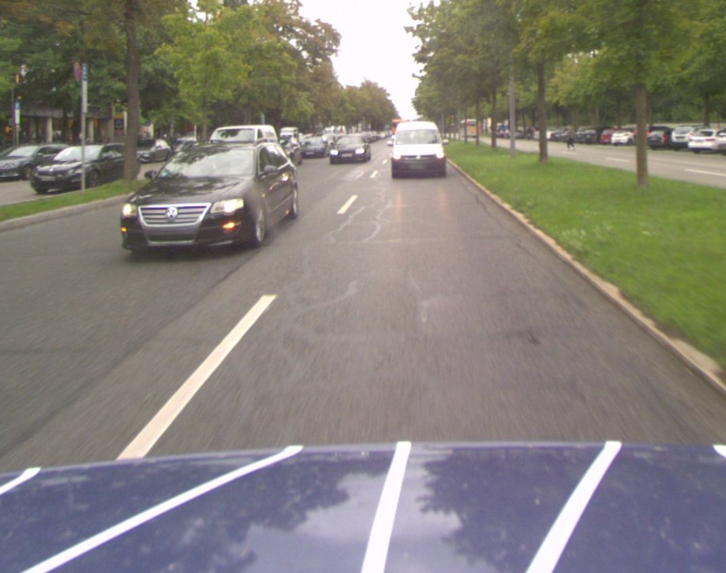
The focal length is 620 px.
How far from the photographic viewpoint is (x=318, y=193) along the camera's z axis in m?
16.7

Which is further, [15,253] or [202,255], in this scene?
[15,253]

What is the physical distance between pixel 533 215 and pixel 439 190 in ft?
21.2

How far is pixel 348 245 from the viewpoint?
30.2 feet

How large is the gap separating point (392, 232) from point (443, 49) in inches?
970

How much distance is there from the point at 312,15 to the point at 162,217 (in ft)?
102

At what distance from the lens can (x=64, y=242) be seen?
10.9m

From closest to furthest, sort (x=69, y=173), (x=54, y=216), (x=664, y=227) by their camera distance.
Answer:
(x=664, y=227) < (x=54, y=216) < (x=69, y=173)

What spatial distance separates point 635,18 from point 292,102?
36493 mm

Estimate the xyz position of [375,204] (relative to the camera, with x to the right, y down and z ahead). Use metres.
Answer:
(0.30, -1.81, 13.70)

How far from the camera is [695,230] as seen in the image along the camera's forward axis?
8.25 m

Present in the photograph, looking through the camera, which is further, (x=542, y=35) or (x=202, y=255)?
(x=542, y=35)

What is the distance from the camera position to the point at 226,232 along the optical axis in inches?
312

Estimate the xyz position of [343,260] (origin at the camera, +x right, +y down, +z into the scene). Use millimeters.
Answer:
(-214, -353, 8197)

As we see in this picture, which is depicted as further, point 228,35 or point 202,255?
point 228,35

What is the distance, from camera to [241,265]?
8.27 meters

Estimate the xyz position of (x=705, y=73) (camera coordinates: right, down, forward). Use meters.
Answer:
(19.71, -11.84, 32.47)

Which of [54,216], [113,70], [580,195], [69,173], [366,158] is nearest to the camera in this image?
[580,195]

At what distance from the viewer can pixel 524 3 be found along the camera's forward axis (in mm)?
10953

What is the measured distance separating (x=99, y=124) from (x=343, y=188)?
196ft

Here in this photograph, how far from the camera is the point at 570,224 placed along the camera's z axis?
892 centimetres

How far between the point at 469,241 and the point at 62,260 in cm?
584

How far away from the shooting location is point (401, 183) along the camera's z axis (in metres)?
19.2
